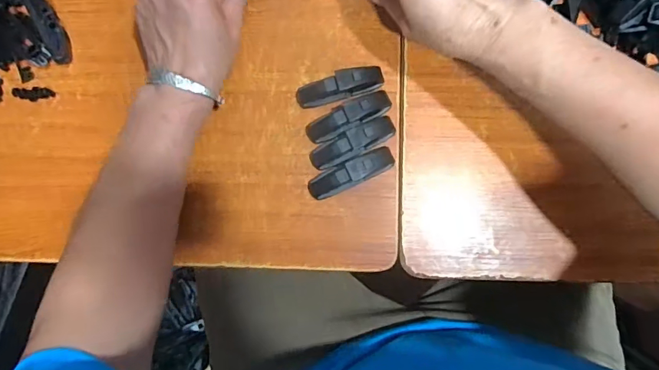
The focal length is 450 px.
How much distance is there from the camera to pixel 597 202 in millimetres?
386

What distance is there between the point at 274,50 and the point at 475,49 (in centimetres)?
18.2

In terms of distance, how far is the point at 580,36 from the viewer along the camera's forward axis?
29.2 centimetres

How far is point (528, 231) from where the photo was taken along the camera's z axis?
38.9 centimetres

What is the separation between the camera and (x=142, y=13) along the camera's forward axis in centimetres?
35.0

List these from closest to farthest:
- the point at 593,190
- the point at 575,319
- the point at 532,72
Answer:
the point at 532,72 < the point at 593,190 < the point at 575,319

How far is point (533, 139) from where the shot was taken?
39.6cm

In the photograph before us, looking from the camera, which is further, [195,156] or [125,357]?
[195,156]

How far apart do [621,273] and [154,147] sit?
40.0cm

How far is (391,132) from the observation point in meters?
0.395

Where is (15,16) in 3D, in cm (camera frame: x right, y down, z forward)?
(-28.0, -15.0, 39.8)

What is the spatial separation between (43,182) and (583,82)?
1.449 ft

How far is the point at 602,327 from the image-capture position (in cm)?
47.5

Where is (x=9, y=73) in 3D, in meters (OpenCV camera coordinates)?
(-0.295, -0.103, 0.411)

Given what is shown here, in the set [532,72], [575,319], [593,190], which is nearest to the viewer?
[532,72]

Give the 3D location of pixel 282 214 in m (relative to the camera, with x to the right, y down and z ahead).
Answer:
(-0.042, 0.026, 0.395)

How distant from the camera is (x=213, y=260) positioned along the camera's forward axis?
1.282 ft

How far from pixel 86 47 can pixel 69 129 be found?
7.8cm

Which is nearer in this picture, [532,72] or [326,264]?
[532,72]

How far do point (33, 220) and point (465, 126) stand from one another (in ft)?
1.289

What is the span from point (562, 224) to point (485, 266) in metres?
0.077

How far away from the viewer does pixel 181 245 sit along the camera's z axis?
1.299 ft

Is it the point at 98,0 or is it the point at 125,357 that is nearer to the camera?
the point at 125,357
